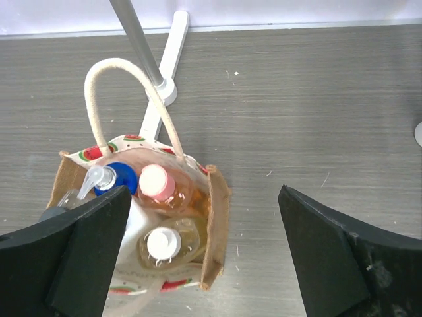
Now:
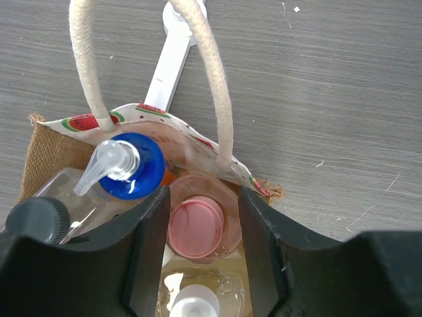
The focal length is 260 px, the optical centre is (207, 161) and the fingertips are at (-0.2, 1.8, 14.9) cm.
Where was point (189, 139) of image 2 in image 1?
[160, 154]
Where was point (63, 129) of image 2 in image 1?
[79, 160]
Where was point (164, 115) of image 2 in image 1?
[141, 140]
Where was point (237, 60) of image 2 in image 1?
[199, 110]
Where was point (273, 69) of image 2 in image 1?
[225, 112]
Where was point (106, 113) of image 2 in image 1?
[106, 143]
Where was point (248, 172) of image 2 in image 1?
[195, 161]
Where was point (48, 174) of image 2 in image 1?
[68, 190]
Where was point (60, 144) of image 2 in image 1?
[77, 171]
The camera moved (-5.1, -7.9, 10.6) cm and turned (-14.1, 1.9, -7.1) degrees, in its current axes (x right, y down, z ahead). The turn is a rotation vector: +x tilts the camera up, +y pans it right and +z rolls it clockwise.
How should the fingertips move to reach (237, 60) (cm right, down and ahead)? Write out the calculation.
In image 1: (199, 110)
Lens distortion: small
With the camera's turn undone = (199, 110) rotated by (14.1, -1.9, 7.1) degrees = (200, 37)
Parallax in x = 200 - 237 = -37 px
Pixels from centre = 200 - 207 = -7 px
Depth = (focal length · move right - pixels from centre · move ahead) / parallax = (260 · (-5.1) - (-7) · 10.6) / (-37) = (-1326 - (-74.2)) / (-37) = -1251.8 / (-37) = 33.8 cm
Right of the camera = (x - centre x) · depth / focal length = (237 - 207) · 33.8 / 260 = 3.9 cm
Down from the camera = (y - centre y) · depth / focal length = (60 - 161) · 33.8 / 260 = -13.1 cm
Offset = (right, down, depth) - fingertips = (3.9, -13.1, 33.8) - (-0.2, 1.8, 14.9) = (4.1, -14.9, 18.9) cm
Between the fingers? no
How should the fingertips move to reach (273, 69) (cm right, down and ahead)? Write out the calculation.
In image 1: (225, 112)
Lens distortion: small
With the camera's turn undone = (225, 112) rotated by (14.1, -1.9, 7.1) degrees = (228, 44)
Parallax in x = 228 - 273 = -45 px
Pixels from centre = 228 - 207 = 21 px
Depth = (focal length · move right - pixels from centre · move ahead) / parallax = (260 · (-5.1) - 21 · 10.6) / (-45) = (-1326 - 222.6) / (-45) = -1548.6 / (-45) = 34.4 cm
Right of the camera ≈ 8.9 cm
Down from the camera ≈ -12.3 cm
Offset = (right, down, depth) - fingertips = (8.9, -12.3, 34.4) - (-0.2, 1.8, 14.9) = (9.1, -14.1, 19.5) cm
Between the fingers? no
